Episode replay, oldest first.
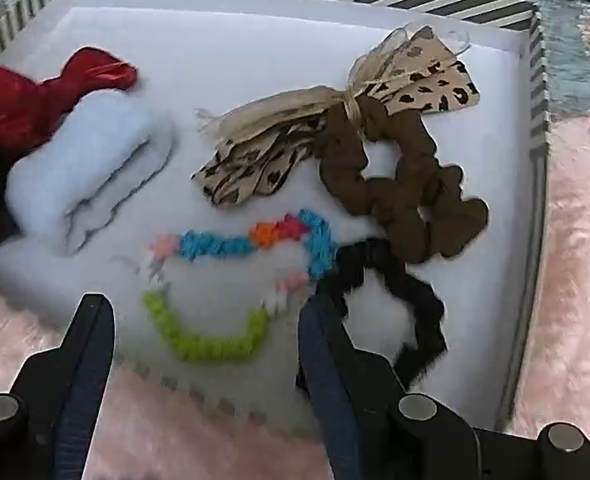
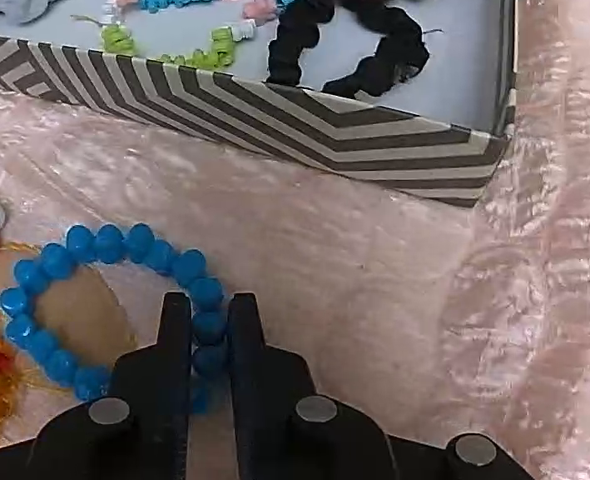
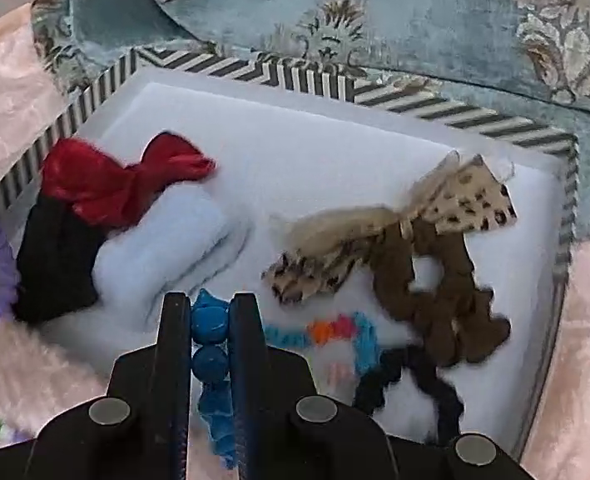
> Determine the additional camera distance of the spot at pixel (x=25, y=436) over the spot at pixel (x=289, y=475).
149mm
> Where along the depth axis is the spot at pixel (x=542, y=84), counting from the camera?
297mm
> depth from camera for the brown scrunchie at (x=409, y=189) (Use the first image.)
202mm
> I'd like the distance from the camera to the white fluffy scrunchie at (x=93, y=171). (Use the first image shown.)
210mm
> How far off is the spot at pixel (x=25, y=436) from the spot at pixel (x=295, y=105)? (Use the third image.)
268mm
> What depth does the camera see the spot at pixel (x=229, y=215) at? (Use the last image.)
268mm
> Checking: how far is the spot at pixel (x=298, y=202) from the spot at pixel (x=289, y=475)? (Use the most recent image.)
237mm
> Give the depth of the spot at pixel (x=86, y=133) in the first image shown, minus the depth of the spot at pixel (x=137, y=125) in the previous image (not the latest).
52mm
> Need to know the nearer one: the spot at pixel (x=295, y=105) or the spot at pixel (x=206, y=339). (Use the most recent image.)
the spot at pixel (x=206, y=339)
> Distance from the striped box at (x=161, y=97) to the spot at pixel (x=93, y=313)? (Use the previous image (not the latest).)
66mm
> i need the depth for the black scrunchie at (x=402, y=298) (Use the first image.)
194mm
